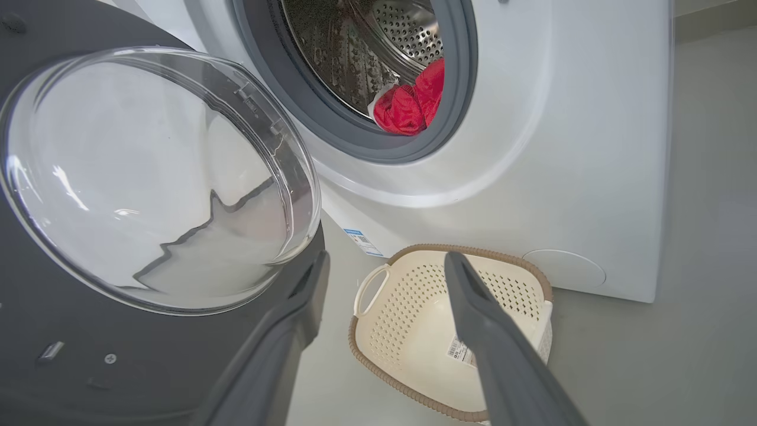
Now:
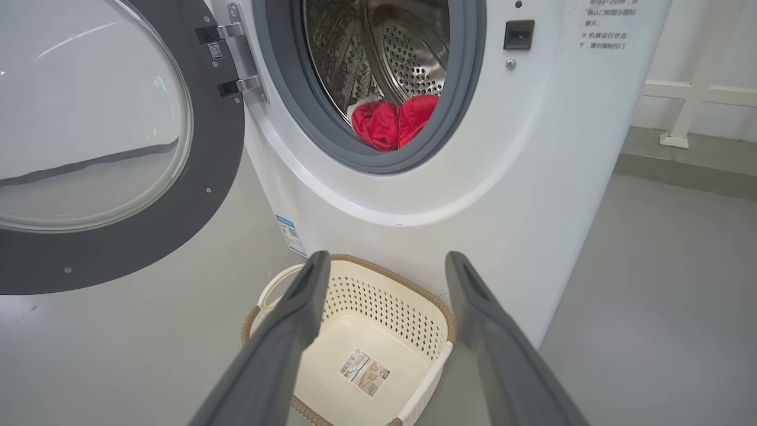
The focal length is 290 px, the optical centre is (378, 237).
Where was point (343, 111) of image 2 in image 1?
[364, 112]
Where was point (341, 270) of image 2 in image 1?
[418, 260]
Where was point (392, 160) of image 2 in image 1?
[425, 140]
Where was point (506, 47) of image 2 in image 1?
out of view
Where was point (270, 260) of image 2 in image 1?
[354, 269]
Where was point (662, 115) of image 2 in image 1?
out of view
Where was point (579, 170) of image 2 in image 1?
[630, 72]
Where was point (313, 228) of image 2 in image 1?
[379, 230]
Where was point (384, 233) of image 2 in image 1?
[444, 213]
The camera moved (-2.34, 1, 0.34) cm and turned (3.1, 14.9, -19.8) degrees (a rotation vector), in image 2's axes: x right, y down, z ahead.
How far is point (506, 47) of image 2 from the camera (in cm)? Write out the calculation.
Same point in image 1: out of view, so can't triangulate
Estimated depth: about 25.7 cm
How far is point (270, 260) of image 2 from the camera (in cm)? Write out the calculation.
Same point in image 1: (354, 269)
Lens distortion: small
Corrected for the turn = (354, 269) rotated by (-3.1, -14.9, 19.8) degrees = (262, 263)
Parallax in x = 262 - 270 = -8 px, too small to triangulate
Estimated depth: about 82.1 cm
